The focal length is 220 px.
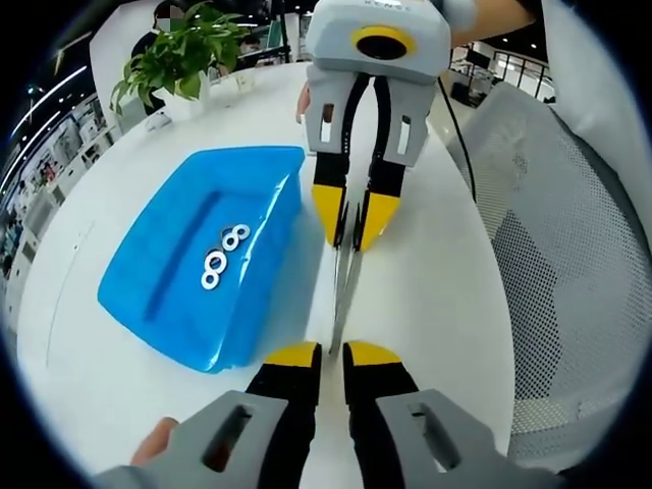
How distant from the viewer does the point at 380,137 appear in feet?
0.408

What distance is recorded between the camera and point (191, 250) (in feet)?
0.532

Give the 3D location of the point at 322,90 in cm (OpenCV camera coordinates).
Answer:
(-0.4, -10.0, 11.2)

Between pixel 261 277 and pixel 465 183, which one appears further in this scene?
pixel 465 183

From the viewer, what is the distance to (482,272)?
0.151 m

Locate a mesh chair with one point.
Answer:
(571, 285)

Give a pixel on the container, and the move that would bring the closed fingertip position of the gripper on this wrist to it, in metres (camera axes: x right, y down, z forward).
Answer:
(163,306), offset (-0.136, -0.010, 0.014)

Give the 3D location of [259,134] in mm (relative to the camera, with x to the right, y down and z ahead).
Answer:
(-111, -177, 298)

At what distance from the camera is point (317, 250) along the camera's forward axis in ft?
0.545

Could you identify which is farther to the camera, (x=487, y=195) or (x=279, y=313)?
(x=487, y=195)

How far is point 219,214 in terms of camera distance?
0.187 metres

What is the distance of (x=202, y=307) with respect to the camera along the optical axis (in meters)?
0.133

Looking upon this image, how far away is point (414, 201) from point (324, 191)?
0.359 feet

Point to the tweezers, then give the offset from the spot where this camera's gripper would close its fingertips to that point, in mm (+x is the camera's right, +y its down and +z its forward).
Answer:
(346,275), offset (10, -37, 38)

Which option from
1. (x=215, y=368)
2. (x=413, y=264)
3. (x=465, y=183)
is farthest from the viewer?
(x=465, y=183)

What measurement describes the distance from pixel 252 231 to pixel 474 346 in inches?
7.83

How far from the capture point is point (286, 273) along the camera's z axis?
0.154 m

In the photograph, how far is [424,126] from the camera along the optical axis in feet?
0.367

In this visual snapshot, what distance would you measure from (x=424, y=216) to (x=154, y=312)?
253mm

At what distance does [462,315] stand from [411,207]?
112 millimetres
